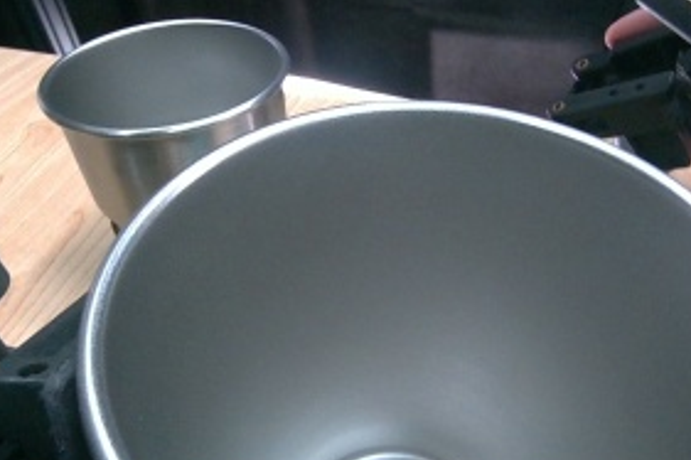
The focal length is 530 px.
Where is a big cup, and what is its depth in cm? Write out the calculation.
Position in the image: (163, 87)
Endpoints: (75, 153), (259, 29)
Size in the image = sqrt((259 - 75)**2 + (153 - 29)**2) = 222 px
Real size ~ 7.5 cm
Depth = focal length * real size / size in the image = 530 * 7.5 / 222 = 17.9 cm
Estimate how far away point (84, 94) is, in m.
0.175
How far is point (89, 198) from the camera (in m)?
0.255
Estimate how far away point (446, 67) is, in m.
1.061
